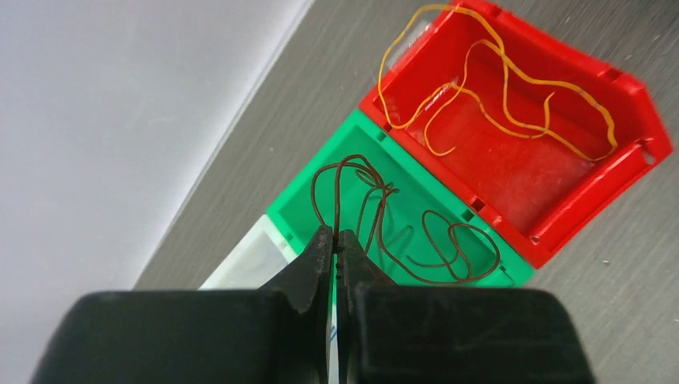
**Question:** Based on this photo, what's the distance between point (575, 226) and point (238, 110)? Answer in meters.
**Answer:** roughly 0.387 m

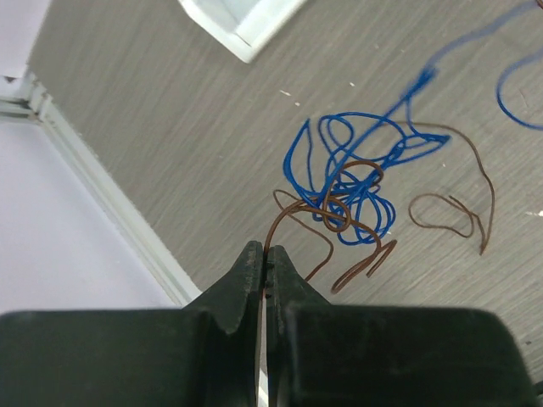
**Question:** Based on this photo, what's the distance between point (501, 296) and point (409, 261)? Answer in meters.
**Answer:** roughly 0.076 m

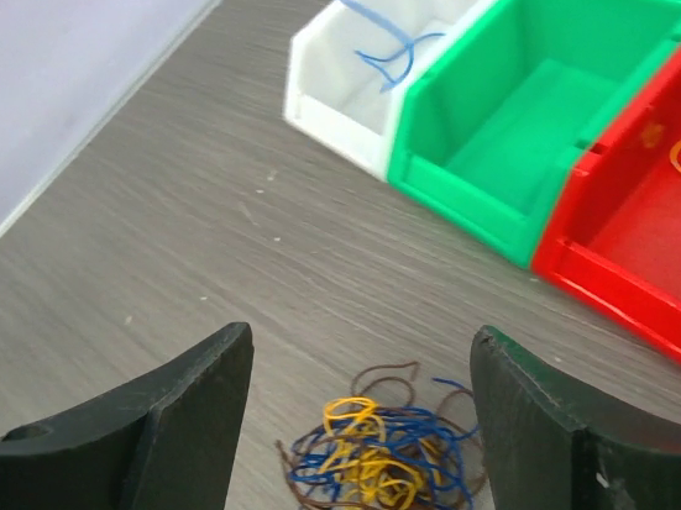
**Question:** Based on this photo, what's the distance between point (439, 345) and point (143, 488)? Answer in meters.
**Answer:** roughly 0.272 m

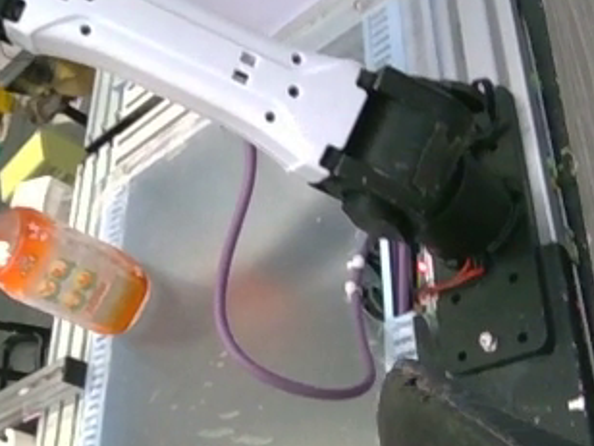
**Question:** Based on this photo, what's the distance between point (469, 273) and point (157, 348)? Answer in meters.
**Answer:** roughly 0.337 m

